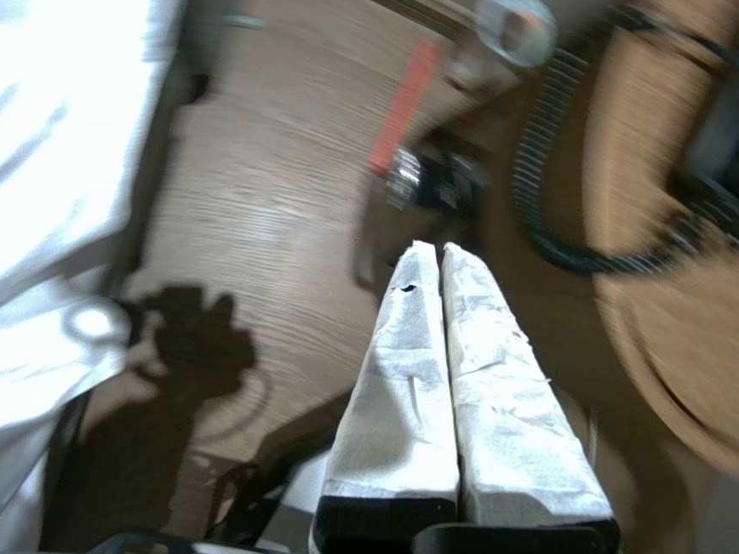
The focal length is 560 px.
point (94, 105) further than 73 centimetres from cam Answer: No.
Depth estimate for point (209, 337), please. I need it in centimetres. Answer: 84.9 centimetres.
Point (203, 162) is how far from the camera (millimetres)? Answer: 839 millimetres.
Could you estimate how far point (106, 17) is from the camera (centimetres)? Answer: 28.7 centimetres.
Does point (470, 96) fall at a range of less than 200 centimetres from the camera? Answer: Yes.
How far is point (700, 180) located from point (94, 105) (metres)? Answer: 0.349 metres.
